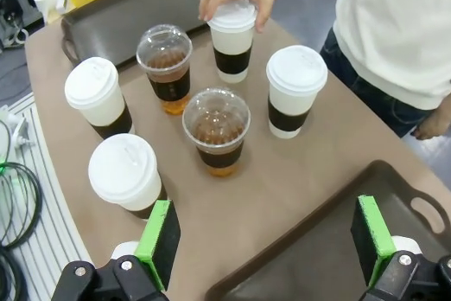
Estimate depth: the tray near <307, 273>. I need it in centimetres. 44.1 cm
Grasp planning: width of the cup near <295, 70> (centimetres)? 7.7 cm
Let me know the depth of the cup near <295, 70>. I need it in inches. 17.3 in
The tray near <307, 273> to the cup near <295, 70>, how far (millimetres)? 309 mm
